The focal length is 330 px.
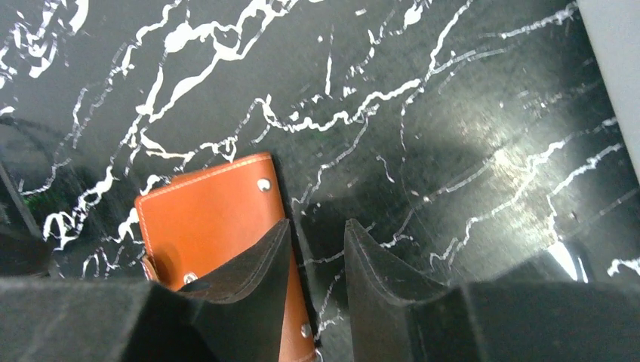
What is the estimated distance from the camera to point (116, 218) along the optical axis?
0.214 m

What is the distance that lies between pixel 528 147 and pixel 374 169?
0.062m

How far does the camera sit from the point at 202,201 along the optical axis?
0.562 feet

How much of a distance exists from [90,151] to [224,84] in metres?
0.116

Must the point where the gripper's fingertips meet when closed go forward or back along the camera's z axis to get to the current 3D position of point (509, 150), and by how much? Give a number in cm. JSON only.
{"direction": "back", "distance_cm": 1.8}

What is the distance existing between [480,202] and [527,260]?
29 millimetres

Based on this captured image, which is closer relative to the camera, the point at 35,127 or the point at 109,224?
the point at 109,224

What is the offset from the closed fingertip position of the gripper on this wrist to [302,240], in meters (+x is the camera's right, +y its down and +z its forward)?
(-0.007, 0.009, 0.017)

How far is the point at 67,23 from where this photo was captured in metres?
0.221

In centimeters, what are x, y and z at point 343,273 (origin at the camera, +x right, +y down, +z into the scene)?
(1.1, 4.3, 15.9)

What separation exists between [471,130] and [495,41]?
36 mm

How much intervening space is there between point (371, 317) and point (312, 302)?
0.360 ft

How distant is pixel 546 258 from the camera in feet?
0.421

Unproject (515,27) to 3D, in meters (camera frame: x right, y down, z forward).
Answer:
(0.077, -0.062, 0.128)

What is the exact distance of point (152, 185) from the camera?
200 mm

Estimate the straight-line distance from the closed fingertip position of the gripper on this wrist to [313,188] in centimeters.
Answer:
2.2

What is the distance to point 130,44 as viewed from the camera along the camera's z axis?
20.1 cm

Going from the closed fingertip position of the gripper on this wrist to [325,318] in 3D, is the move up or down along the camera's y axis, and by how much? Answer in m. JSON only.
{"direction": "down", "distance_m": 0.048}

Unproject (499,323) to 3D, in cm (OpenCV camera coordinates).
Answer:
(1.7, 1.3, 3.1)

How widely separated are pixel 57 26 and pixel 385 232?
0.855 feet

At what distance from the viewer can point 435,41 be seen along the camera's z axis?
0.139m

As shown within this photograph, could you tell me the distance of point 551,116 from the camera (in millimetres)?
125

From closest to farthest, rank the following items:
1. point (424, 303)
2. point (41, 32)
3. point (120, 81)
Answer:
point (424, 303) < point (120, 81) < point (41, 32)

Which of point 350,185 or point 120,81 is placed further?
point 120,81

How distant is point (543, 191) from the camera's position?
0.128m

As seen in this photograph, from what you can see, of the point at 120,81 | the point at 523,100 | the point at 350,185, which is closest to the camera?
the point at 523,100

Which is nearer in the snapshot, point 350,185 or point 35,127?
point 350,185
